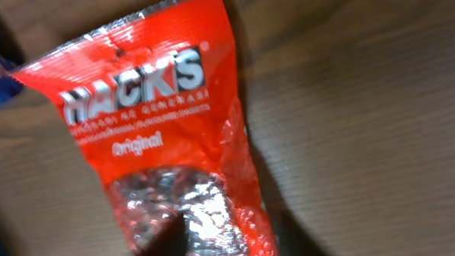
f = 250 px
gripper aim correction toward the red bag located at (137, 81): left: 4.8 cm; up: 4.4 cm
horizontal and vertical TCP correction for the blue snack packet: left: 13.5 cm; up: 3.7 cm
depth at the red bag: 13.1 cm
